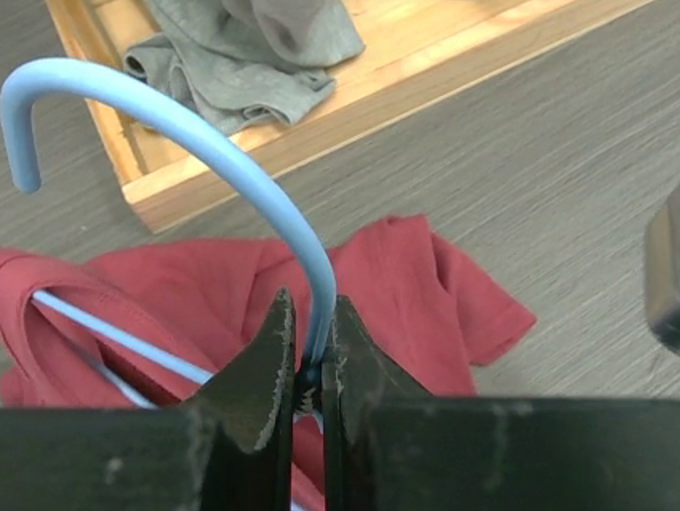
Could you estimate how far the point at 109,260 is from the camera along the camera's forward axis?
1.328 feet

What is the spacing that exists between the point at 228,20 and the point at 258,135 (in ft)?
0.37

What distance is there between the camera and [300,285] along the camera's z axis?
0.39 metres

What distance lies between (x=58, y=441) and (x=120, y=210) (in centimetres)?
45.5

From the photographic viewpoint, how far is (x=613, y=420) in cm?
3.5

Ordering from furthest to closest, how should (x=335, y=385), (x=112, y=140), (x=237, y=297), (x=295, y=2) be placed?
(x=112, y=140), (x=237, y=297), (x=295, y=2), (x=335, y=385)

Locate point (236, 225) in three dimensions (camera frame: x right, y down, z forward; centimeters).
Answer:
(-7.5, -2.2, 45.3)

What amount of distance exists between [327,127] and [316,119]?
0.02 metres

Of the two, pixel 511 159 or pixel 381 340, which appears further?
pixel 511 159

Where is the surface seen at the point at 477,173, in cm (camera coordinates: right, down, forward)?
(10.1, -6.0, 46.0)

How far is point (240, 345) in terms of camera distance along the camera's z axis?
386 mm

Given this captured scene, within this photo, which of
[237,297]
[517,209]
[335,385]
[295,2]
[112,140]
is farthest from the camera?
[517,209]

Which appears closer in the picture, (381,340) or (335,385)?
(335,385)

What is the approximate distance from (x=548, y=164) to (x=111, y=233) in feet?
1.06

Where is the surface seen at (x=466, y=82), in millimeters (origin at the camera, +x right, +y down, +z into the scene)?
(97, -133, 480)

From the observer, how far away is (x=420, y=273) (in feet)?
1.35

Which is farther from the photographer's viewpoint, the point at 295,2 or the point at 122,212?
the point at 122,212

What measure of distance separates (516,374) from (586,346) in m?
0.05

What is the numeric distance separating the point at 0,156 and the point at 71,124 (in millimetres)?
59

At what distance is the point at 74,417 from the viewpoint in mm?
34

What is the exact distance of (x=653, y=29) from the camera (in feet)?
1.64

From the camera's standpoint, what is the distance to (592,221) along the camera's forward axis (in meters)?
0.44

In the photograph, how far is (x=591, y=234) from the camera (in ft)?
1.44
